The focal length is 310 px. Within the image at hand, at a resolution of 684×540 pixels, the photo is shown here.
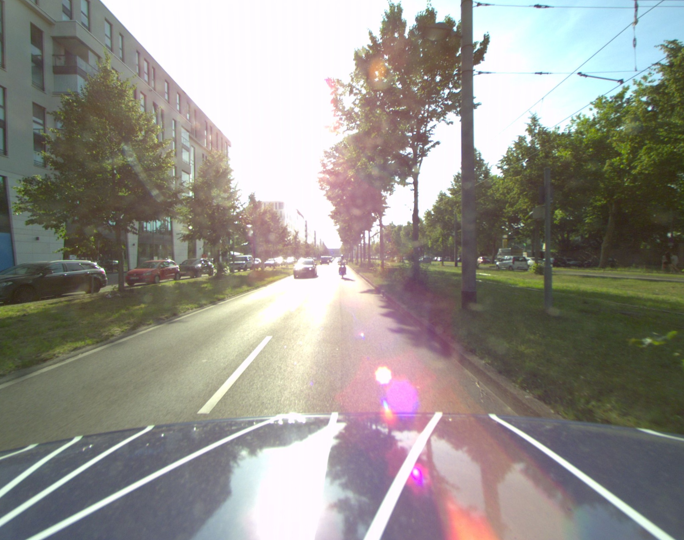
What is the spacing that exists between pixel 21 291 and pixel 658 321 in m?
18.4

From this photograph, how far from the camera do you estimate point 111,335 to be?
21.7 feet

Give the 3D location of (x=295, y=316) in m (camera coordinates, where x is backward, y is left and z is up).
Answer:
(-8.91, 1.38, -1.32)

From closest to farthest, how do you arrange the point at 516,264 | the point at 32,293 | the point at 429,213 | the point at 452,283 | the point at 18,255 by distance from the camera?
the point at 32,293 < the point at 452,283 < the point at 18,255 < the point at 516,264 < the point at 429,213

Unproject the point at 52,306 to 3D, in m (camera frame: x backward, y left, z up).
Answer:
(-9.96, 9.58, -1.20)

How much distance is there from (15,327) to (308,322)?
683 cm

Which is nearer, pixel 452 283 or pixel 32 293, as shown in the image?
pixel 32 293

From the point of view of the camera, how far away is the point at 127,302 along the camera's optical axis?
1117 cm

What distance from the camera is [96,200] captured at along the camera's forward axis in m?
9.94

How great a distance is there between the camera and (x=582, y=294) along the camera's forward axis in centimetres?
1194

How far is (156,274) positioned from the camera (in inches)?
699

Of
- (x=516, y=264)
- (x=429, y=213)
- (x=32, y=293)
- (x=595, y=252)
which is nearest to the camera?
(x=32, y=293)

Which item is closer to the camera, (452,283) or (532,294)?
(532,294)

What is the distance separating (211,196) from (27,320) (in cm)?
1440

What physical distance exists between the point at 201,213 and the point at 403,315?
55.3ft

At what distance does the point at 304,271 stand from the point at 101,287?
44.5 feet

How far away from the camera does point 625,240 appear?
155 ft

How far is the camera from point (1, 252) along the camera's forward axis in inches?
765

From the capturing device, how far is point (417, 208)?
11723mm

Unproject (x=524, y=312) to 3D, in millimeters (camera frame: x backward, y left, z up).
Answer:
(-8694, -5040, -1165)

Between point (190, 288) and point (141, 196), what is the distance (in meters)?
5.97

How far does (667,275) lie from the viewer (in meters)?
22.3

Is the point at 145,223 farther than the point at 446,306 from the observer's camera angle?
Yes
